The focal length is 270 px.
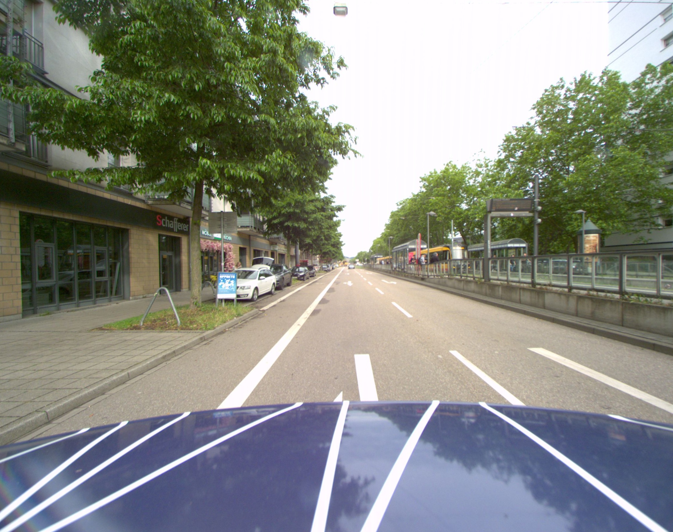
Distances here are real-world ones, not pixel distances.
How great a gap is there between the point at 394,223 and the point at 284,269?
5852 cm

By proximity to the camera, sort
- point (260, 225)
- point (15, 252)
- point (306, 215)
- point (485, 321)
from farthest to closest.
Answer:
point (260, 225), point (306, 215), point (15, 252), point (485, 321)

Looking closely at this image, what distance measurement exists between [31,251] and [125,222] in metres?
3.09

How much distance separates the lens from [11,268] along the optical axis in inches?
293

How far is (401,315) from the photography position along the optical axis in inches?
331

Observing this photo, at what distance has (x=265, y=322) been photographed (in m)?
8.19

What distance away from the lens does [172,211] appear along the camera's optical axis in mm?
13017

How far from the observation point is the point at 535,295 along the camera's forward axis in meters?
7.25

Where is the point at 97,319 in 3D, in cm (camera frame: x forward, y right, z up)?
(826, -719, -161)

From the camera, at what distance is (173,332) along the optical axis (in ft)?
21.7

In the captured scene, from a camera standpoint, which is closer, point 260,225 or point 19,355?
point 19,355

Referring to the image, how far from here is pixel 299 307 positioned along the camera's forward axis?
10.7 metres

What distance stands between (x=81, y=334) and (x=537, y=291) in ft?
38.9

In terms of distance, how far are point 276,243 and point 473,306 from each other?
91.1ft

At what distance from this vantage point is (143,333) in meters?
6.62

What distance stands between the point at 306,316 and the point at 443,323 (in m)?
4.39

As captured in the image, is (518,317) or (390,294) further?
(390,294)

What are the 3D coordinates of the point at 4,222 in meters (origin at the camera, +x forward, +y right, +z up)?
(7.30, -8.66, 1.11)

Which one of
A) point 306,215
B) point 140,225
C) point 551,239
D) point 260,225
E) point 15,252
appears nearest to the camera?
point 15,252

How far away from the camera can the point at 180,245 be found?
14677 mm

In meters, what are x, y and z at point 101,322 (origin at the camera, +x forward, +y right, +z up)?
(7.85, -6.72, -1.61)

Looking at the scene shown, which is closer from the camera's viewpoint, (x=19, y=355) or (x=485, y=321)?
(x=19, y=355)

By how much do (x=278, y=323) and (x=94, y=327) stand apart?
4.66m
